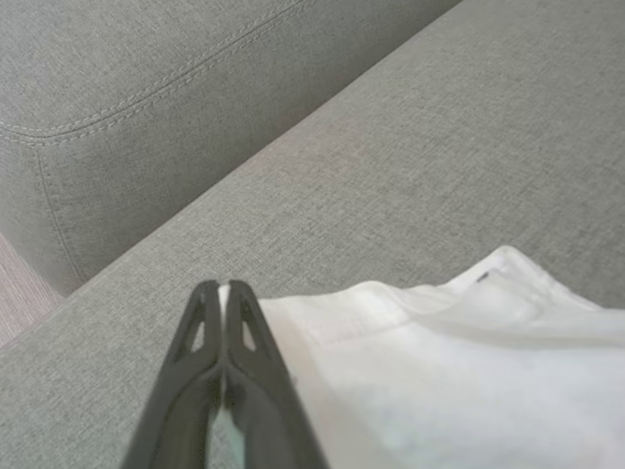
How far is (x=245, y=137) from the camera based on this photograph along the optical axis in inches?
12.65

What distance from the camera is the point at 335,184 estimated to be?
19.2 cm

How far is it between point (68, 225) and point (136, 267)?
0.135 metres

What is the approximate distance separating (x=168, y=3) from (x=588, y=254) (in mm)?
275

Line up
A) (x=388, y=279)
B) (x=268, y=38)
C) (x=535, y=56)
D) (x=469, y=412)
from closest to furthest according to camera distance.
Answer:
(x=469, y=412) < (x=388, y=279) < (x=535, y=56) < (x=268, y=38)

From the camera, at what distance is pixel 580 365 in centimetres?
13.7

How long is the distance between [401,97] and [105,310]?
6.68 inches

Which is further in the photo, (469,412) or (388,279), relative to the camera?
(388,279)

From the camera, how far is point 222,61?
0.292 metres

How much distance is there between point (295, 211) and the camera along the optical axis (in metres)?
0.185

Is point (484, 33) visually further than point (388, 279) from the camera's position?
Yes

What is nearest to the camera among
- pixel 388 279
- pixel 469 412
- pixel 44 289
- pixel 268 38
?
pixel 469 412

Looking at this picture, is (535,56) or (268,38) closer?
(535,56)

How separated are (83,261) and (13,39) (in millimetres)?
158

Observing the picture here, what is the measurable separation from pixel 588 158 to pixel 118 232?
0.261 m

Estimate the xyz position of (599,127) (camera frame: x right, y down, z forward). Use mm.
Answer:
(115, -43, 204)

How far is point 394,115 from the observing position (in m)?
0.220

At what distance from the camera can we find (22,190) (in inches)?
10.34

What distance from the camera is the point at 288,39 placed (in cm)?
32.1

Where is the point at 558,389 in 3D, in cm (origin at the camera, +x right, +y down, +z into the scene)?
(6.8, 4.4, 13.5)

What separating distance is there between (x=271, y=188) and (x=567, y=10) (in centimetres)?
18.7

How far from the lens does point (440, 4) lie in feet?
1.339

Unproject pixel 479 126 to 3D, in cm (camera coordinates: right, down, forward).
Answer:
(7.0, -4.6, 20.8)
